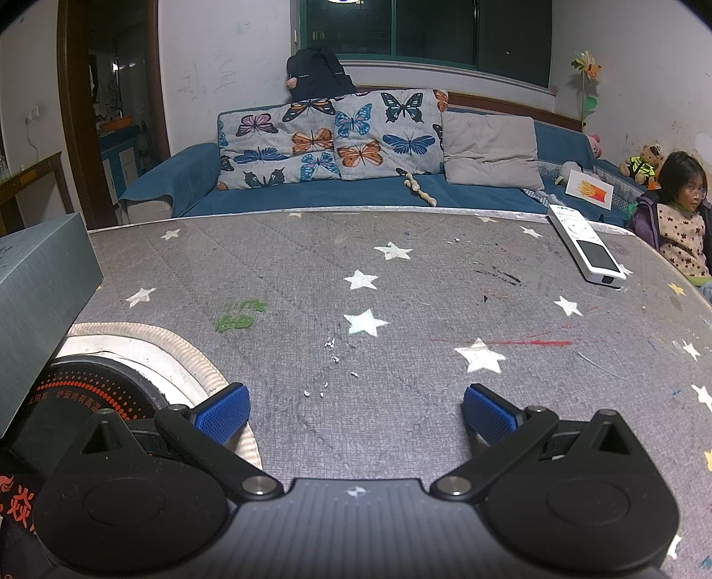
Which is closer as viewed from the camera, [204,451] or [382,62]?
[204,451]

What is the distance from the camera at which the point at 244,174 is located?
140.6 cm

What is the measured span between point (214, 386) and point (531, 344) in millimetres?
187

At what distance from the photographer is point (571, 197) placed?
1.457 m

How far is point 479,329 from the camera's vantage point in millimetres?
196

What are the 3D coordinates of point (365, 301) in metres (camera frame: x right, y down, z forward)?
(0.007, -0.002, 0.219)

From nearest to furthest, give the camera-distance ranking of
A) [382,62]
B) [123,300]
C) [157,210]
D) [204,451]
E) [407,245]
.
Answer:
[204,451], [123,300], [407,245], [157,210], [382,62]

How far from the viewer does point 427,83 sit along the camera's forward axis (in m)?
1.970

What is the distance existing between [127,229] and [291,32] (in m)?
1.720

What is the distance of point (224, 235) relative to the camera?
0.301 meters

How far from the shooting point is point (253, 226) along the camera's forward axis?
317 millimetres

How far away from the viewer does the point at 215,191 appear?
53.98 inches

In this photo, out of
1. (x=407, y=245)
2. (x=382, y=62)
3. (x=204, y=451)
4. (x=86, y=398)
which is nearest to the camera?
(x=204, y=451)

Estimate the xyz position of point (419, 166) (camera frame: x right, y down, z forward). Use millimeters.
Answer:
(328, -700, 1552)

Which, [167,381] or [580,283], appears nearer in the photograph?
[167,381]

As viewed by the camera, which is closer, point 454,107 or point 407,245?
point 407,245

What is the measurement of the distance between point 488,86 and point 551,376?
8.745ft

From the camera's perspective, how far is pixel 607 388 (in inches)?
6.04

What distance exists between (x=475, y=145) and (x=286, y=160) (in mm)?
961

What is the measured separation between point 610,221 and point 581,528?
175.1cm

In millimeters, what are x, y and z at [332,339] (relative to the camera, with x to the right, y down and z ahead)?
(-13, 19, 191)

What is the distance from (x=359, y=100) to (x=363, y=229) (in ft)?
4.732

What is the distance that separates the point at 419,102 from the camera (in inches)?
56.41
